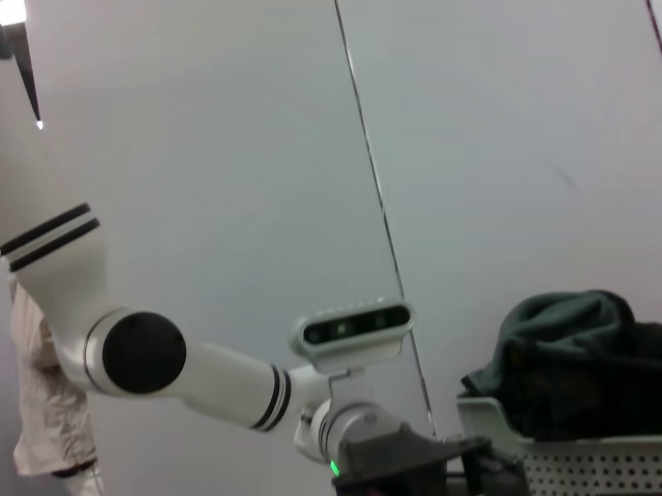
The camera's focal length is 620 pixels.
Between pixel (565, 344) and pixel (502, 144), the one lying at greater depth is pixel (502, 144).
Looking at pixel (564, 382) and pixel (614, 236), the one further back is pixel (614, 236).
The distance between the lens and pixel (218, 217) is 81 cm.
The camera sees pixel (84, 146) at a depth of 82 cm.
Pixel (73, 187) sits 81 cm from the camera.
